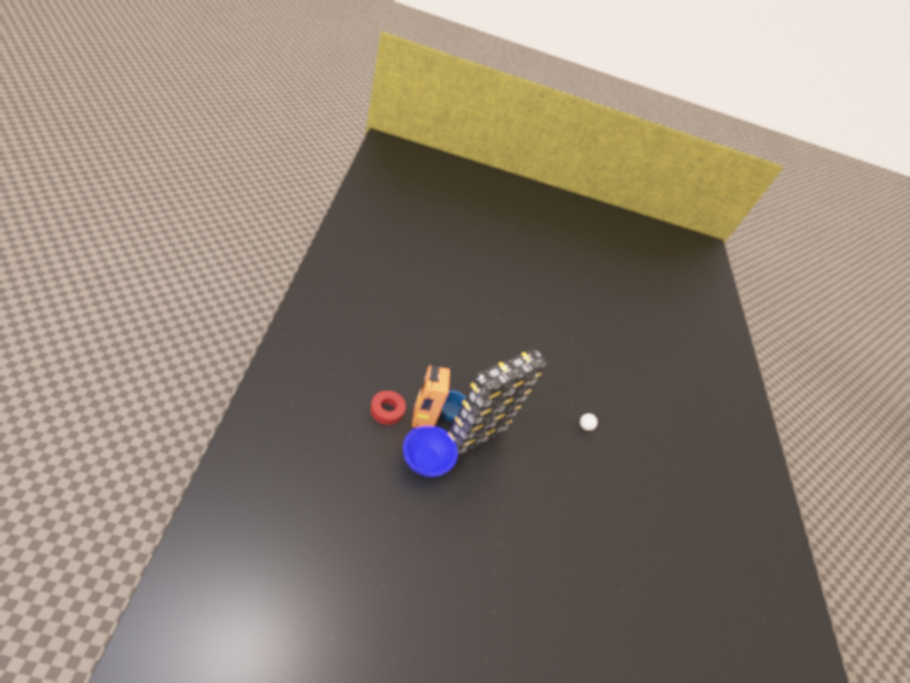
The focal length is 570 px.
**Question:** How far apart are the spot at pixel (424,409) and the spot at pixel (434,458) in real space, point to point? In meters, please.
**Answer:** roughly 0.10 metres

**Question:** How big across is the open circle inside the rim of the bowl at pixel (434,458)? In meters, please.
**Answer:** roughly 0.09 metres

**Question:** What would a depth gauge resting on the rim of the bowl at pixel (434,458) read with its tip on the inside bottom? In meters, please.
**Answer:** roughly 0.03 metres

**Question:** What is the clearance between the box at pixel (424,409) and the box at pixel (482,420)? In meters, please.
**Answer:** roughly 0.03 metres

